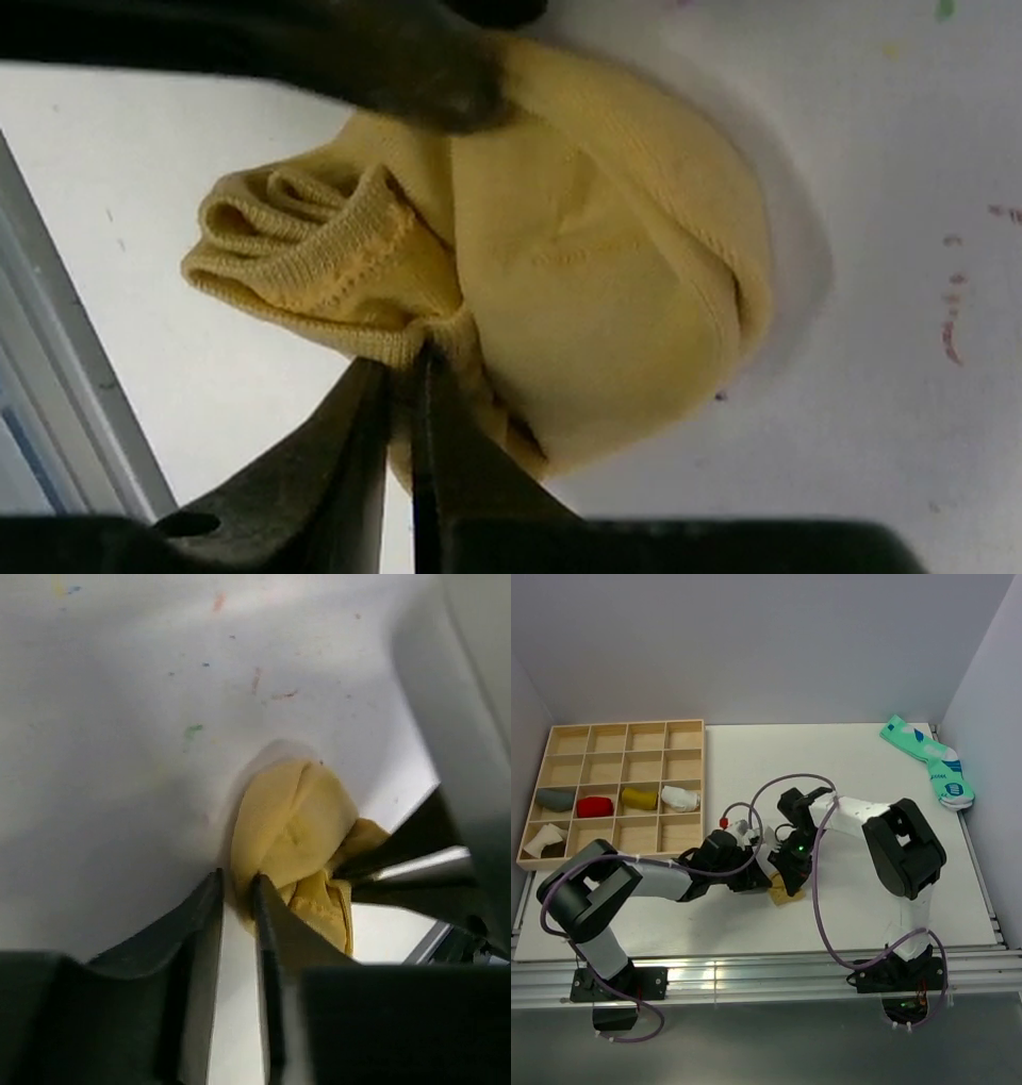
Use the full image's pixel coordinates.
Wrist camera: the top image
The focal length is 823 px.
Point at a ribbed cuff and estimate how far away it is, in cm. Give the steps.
Position in the image: (295, 247)
Endpoints: (206, 205), (460, 294)
Apparent span = sqrt((460 - 206)^2 + (294 - 205)^2) = 269 px
Physical span ≈ 4.5 cm
Depth = focal length * physical span / apparent span = 823 * 4.5 / 269 = 13.8 cm
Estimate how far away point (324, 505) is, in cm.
8.1
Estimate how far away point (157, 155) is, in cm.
18.5
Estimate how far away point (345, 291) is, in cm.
13.2
